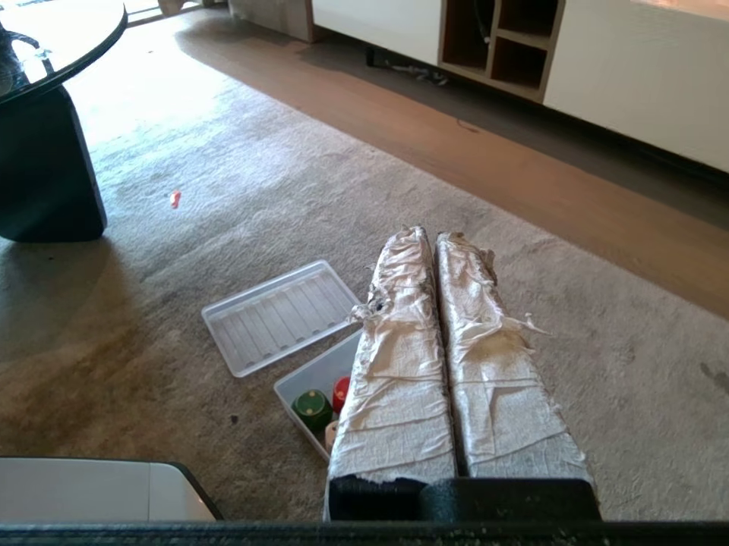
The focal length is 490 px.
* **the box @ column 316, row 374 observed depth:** 82 cm.
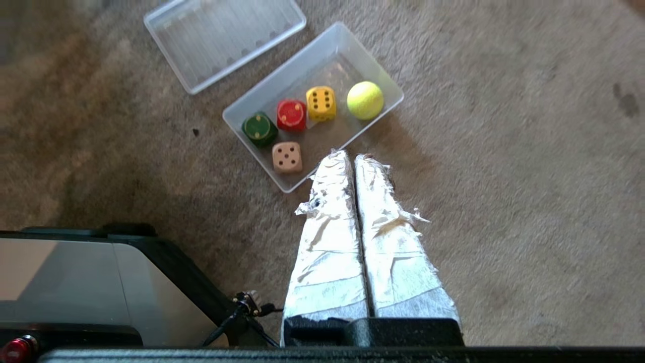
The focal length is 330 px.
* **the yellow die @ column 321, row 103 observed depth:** 58 cm.
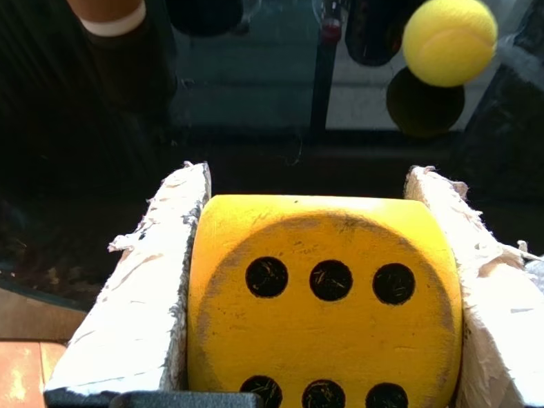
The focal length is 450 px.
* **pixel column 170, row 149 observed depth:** 33 cm.
